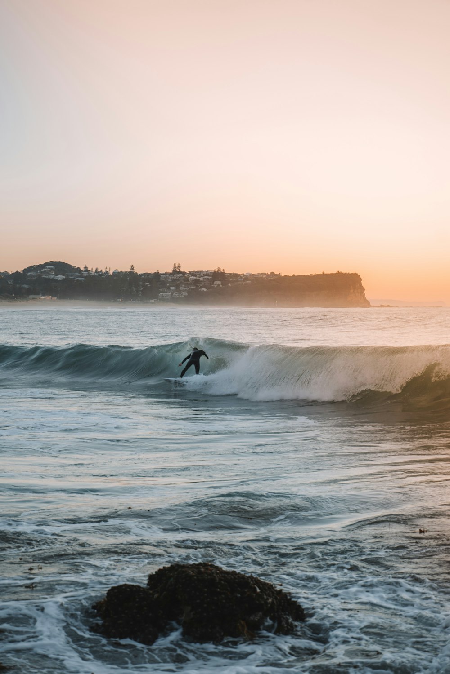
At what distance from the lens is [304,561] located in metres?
4.68

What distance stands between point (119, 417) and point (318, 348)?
9773 mm

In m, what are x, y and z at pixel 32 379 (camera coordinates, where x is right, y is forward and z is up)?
(-8.20, 24.16, -1.83)

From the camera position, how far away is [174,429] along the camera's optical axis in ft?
40.5

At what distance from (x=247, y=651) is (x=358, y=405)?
13672 millimetres

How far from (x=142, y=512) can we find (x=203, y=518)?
693 millimetres

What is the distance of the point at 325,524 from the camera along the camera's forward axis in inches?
222

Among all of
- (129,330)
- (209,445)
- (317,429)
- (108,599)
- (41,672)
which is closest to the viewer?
(41,672)

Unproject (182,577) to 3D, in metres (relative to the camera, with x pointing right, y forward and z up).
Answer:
(-0.27, 3.71, -1.57)

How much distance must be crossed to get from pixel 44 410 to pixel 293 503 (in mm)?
9867

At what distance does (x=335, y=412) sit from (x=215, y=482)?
865 centimetres

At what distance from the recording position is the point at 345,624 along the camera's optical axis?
370cm

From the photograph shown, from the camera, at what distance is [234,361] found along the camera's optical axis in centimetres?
2430

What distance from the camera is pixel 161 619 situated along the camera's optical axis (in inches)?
141

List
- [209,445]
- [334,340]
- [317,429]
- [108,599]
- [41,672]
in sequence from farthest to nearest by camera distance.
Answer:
[334,340] > [317,429] > [209,445] > [108,599] > [41,672]

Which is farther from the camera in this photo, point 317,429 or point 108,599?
point 317,429

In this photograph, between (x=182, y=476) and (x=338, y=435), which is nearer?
(x=182, y=476)

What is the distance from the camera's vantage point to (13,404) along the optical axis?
52.1 feet

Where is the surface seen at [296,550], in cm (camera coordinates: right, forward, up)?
(62, 494, -186)

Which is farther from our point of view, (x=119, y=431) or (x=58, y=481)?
(x=119, y=431)

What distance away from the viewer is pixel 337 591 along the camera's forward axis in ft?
13.6

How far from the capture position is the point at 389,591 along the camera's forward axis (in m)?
4.12

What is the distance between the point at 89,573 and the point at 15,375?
76.4ft
